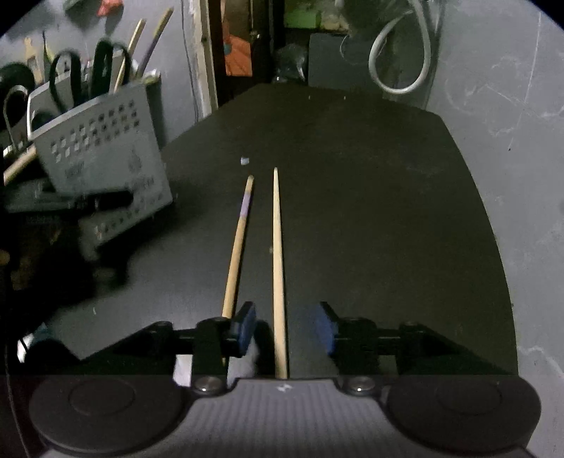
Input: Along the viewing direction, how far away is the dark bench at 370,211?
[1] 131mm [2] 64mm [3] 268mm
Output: 3
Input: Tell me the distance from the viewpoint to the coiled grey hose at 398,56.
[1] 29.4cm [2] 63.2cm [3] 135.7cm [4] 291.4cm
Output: 2
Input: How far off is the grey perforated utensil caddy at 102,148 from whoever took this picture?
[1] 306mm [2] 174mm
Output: 2
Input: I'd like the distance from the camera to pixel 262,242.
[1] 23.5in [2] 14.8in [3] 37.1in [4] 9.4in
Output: 4
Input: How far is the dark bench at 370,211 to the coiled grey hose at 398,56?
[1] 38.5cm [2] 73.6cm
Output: 2
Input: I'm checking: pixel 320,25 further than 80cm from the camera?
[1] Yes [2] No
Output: 1
